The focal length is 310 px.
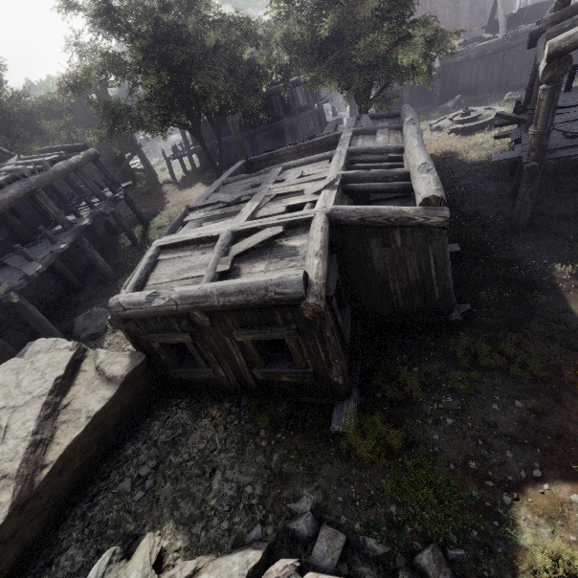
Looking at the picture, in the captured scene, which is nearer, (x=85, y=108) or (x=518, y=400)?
(x=518, y=400)

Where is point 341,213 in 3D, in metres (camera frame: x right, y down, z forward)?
(1.10, -1.59, 6.52)

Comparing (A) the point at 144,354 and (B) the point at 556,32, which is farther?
(B) the point at 556,32

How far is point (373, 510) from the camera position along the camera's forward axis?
4.87 meters

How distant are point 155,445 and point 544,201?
1395cm

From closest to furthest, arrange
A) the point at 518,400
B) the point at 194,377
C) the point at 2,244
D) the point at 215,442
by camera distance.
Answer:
1. the point at 518,400
2. the point at 215,442
3. the point at 194,377
4. the point at 2,244

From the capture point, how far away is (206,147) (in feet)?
69.1

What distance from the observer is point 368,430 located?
5883mm

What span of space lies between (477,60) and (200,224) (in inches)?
1136

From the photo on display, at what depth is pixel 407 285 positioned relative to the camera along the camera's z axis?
716 cm

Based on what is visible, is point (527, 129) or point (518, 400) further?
point (527, 129)

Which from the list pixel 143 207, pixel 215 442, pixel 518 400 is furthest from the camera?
pixel 143 207

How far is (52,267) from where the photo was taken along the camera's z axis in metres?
13.9

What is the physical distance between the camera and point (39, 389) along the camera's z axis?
20.5 feet

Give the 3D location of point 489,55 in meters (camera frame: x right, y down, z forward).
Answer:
(15.64, -18.26, 24.44)

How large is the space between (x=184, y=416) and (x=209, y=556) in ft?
9.61

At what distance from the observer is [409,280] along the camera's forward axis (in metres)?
7.08

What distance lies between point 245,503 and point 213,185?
9.86m

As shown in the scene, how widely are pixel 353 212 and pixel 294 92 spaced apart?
2827 cm

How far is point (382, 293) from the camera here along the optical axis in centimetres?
743

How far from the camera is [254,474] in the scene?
5.78m

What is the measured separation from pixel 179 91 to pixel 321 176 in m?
12.6

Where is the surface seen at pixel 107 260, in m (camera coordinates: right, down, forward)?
(-10.03, -1.56, 16.77)
